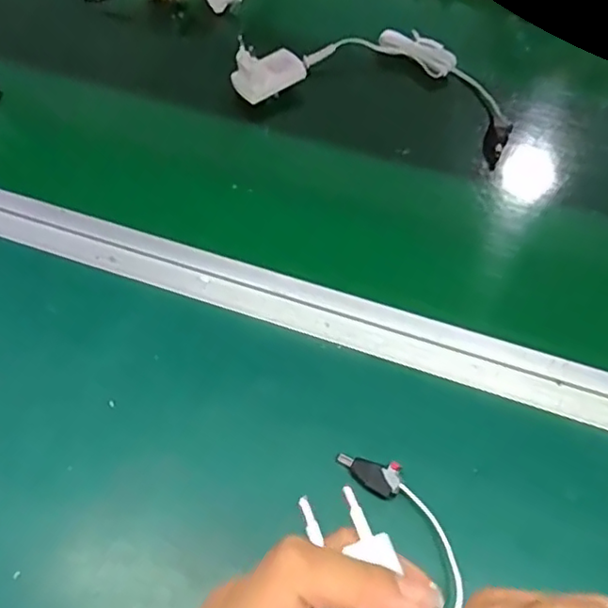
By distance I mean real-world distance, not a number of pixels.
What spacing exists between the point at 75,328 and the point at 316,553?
309 mm

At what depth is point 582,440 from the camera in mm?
370

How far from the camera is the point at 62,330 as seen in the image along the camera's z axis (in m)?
0.430

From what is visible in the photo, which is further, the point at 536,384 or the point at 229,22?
the point at 229,22

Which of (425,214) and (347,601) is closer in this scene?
(347,601)

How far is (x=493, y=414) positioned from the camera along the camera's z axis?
385 mm

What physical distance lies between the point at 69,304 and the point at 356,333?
0.205 meters

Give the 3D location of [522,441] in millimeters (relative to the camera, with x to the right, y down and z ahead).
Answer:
(134, 84, 374)

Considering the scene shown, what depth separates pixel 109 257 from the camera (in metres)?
0.449

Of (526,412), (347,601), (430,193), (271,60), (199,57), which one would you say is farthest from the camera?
(199,57)

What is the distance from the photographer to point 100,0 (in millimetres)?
635

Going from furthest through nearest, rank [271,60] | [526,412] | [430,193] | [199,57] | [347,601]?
[199,57], [430,193], [271,60], [526,412], [347,601]

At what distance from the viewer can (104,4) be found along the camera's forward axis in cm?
63.9

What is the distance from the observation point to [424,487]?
0.367 metres

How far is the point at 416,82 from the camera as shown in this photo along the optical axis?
0.578 metres

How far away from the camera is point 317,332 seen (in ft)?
1.359

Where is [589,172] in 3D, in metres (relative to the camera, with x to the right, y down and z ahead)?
(0.345, -0.159, 0.739)

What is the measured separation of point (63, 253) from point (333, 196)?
0.883 feet

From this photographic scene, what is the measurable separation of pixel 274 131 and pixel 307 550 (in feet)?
1.502

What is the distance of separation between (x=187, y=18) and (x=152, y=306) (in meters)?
0.381

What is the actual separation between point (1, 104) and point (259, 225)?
261mm

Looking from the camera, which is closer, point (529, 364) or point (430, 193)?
point (529, 364)

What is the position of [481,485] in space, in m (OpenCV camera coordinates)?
(0.105, 0.108, 0.364)
